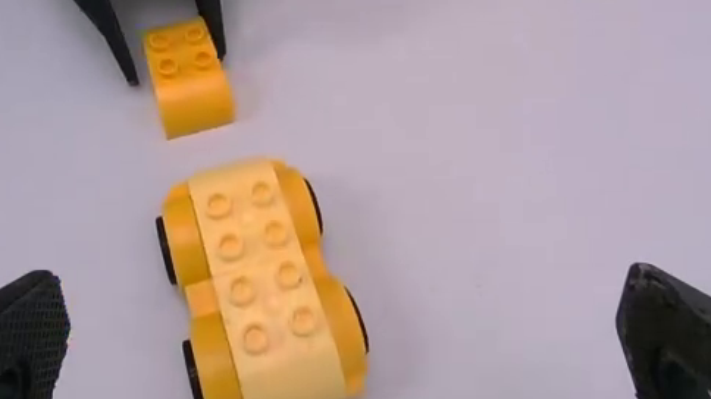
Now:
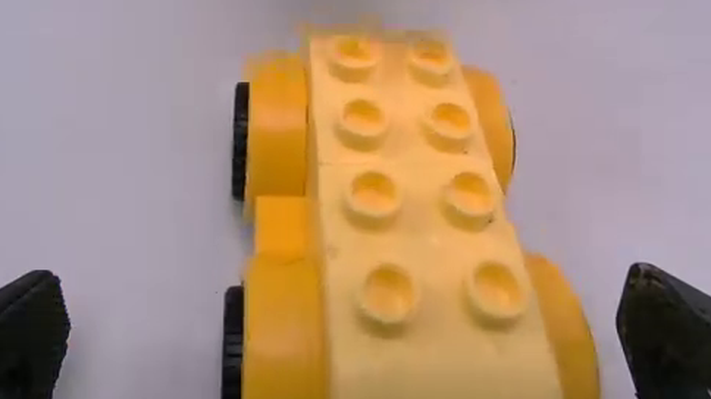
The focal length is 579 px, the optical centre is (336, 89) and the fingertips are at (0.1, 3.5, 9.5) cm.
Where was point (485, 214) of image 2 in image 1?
[296, 282]
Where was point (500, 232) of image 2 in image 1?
[305, 286]
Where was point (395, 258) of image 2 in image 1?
[256, 319]
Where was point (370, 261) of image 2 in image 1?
[245, 323]
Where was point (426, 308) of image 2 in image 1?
[274, 338]
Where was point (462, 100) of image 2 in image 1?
[280, 214]
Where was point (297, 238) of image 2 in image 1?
[211, 307]
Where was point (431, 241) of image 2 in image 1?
[272, 303]
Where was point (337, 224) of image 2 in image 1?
[227, 307]
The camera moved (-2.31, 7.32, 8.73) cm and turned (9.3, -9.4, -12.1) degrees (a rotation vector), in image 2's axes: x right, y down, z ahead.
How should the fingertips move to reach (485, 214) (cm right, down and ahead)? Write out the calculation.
Match in image 1: (296, 282)
Lens distortion: small
Without the rotation = (296, 282) rotated by (-9.3, 9.4, 12.1) degrees = (339, 388)
Parallax in y = 388 − 214 = 174 px
Pixels from centre = 388 − 89 = 299 px
Depth = (focal length × move down − pixels from centre × move ahead) ÷ parallax = (579 × 7.32 − 299 × 8.73) ÷ 174 = (4238.28 − 2610.27) ÷ 174 = 1628.01 ÷ 174 = 9.4 cm
Right of the camera = (x − centre x) × depth ÷ focal length = (485 − 336) × 9.4 ÷ 579 = 2.4 cm
Down from the camera = (y − centre y) × depth ÷ focal length = (214 − 89) × 9.4 ÷ 579 = 2.0 cm
From the fingertips = (right, down, depth) − fingertips = (2.4, 2.0, 9.4) − (0.1, 3.5, 9.5) = (2.3, -1.5, -0.1) cm
Between the fingers? maybe
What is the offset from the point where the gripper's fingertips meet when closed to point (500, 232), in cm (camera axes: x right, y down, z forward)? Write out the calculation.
Match in image 1: (305, 286)
Lens distortion: small
Without the rotation = (305, 286) rotated by (-9.3, 9.4, 12.1) degrees = (347, 395)
Parallax in y = 395 − 232 = 163 px
Pixels from centre = 395 − 89 = 306 px
Depth = (focal length × move down − pixels from centre × move ahead) ÷ parallax = (579 × 7.32 − 306 × 8.73) ÷ 163 = (4238.28 − 2671.38) ÷ 163 = 1566.9 ÷ 163 = 9.6 cm
Right of the camera = (x − centre x) × depth ÷ focal length = (500 − 336) × 9.6 ÷ 579 = 2.7 cm
Down from the camera = (y − centre y) × depth ÷ focal length = (232 − 89) × 9.6 ÷ 579 = 2.4 cm
From the fingertips = (right, down, depth) − fingertips = (2.7, 2.4, 9.6) − (0.1, 3.5, 9.5) = (2.6, -1.1, 0.1) cm
Between the fingers? maybe
